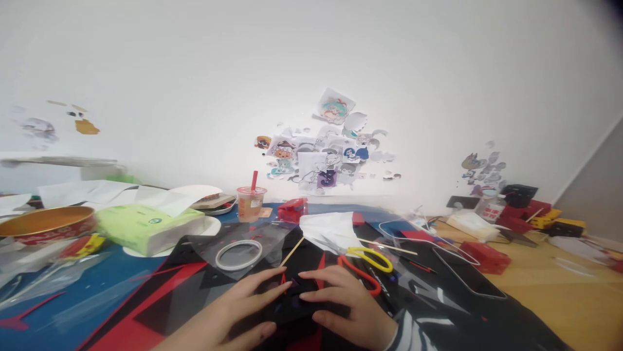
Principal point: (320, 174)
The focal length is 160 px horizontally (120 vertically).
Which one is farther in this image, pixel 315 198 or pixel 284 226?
pixel 315 198

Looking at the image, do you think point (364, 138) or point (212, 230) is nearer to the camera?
point (212, 230)

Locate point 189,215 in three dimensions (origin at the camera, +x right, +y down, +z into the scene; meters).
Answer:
(-0.311, 0.129, 0.369)

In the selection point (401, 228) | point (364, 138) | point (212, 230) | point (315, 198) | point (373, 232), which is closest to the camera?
point (212, 230)

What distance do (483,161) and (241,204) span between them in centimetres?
113.2

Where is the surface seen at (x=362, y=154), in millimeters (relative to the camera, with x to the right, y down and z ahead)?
(175, -115, 649)

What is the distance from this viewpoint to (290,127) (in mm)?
592

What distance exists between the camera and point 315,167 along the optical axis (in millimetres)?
649

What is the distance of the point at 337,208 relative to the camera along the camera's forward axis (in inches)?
38.48

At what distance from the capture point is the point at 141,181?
2.080 feet

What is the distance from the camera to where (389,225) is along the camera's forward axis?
576 mm

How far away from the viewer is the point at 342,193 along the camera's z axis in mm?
723

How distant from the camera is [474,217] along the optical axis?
733mm

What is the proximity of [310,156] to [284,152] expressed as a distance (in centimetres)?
10.6

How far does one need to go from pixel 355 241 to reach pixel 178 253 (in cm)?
40.5

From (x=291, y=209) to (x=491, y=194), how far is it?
3.365 feet

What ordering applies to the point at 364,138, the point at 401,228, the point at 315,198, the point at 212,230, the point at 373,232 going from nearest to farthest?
the point at 212,230
the point at 373,232
the point at 401,228
the point at 364,138
the point at 315,198

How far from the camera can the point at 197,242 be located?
361 mm

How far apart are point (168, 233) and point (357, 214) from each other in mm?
547

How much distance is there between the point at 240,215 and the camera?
0.477m

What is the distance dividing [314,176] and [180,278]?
506 mm

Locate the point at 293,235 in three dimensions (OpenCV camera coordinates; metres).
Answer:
(-0.077, 0.230, 0.444)

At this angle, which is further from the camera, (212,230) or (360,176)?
(360,176)
